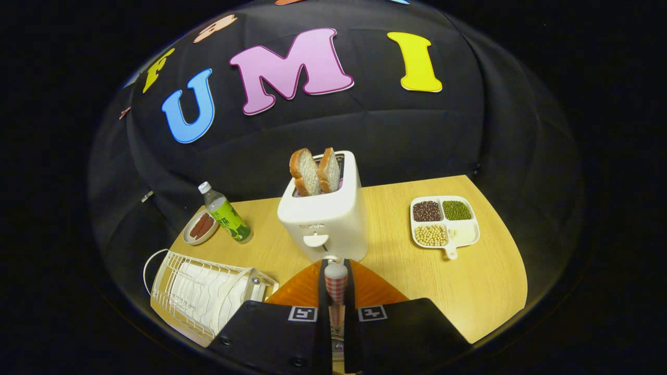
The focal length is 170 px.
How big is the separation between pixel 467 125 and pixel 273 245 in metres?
0.81

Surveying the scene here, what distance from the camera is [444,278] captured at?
0.728ft

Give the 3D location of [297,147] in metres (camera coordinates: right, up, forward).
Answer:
(-0.130, 0.177, 0.524)

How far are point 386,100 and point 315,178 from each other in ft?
1.24

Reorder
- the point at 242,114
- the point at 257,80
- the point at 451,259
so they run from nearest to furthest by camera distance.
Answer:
the point at 451,259
the point at 257,80
the point at 242,114

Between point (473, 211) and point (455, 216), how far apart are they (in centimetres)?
5.3

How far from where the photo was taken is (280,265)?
1.061ft

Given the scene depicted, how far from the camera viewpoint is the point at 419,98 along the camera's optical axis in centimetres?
41.9

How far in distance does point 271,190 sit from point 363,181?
35.4 cm

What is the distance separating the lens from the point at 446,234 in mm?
282

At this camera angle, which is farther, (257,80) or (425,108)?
(425,108)

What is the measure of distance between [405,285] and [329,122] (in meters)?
0.51

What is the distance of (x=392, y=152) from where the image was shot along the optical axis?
21.64 inches

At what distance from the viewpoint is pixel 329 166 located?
11.33 inches

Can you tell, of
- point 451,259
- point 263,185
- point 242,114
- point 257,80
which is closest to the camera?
point 451,259

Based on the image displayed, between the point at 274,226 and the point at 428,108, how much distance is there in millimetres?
640

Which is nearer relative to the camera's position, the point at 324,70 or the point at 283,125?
the point at 324,70

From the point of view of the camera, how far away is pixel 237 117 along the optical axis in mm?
432

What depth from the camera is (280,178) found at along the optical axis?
59.9 cm

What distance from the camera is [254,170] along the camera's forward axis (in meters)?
0.57

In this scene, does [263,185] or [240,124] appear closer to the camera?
[240,124]

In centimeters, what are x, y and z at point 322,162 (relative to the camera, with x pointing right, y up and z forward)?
(-2.6, 6.2, 28.2)

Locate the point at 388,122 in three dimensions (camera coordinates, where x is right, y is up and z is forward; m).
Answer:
(0.161, 0.263, 0.478)
